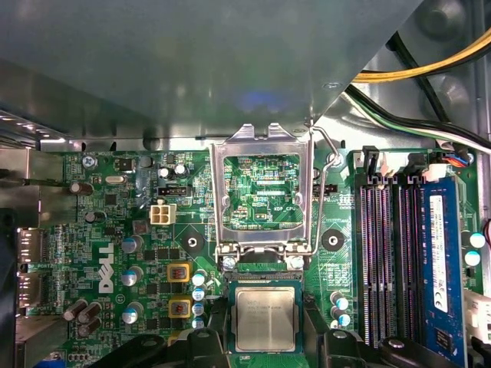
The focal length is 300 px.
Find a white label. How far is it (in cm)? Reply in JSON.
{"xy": [440, 299], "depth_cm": 14.0}
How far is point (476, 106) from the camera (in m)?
0.176
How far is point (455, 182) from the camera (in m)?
0.133
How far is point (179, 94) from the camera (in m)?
0.105
